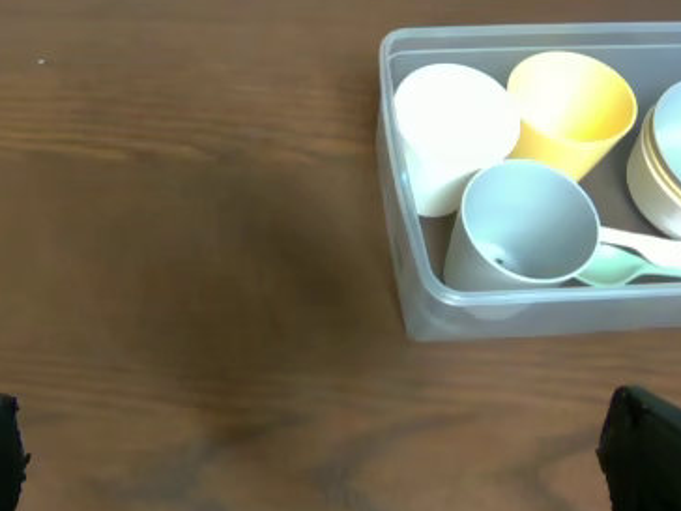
<question>Tell me whether the green spoon at column 618, row 268 is left or right of the end effector. Format: JSON</question>
<answer>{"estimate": "right"}</answer>
<question>How far forward, along the gripper's axis, is the green spoon at column 618, row 268 from the tips of the jaws? [metres] Format: JSON</question>
<answer>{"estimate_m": 0.27}</answer>
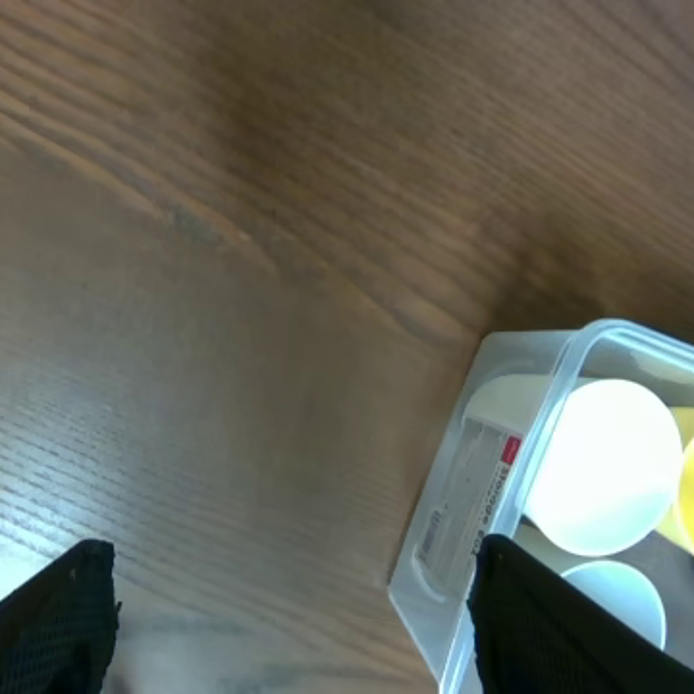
<question>Tell me whether the container at column 482, row 473 is left or right of the end effector. Format: JSON</question>
<answer>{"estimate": "right"}</answer>
<question>How far forward, along the gripper's axis, is the white cup at column 604, row 492 from the tips of the jaws? [metres] Format: JSON</question>
<answer>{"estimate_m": 0.15}</answer>
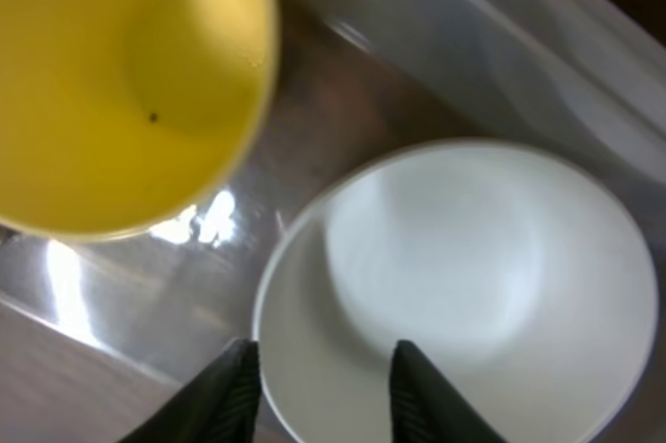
<question>Tell me whether the white bowl at column 467, row 252 is left or right of the end effector. Format: JSON</question>
<answer>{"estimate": "right"}</answer>
<question>How far forward, along the gripper's axis, is the yellow cup at column 73, row 68 from the tips of the jaws? [metres] Format: JSON</question>
<answer>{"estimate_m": 0.07}</answer>
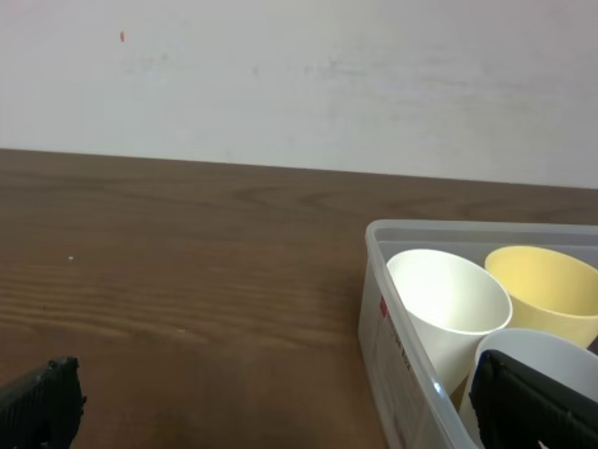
<question>Tell me whether the yellow bowl at column 565, row 297 is left or right of the end effector. Format: JSON</question>
<answer>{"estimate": "right"}</answer>
<question>How far forward, along the gripper's axis, is the yellow bowl at column 565, row 297 from the tips of the jaws? [metres] Format: JSON</question>
<answer>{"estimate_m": 0.16}</answer>
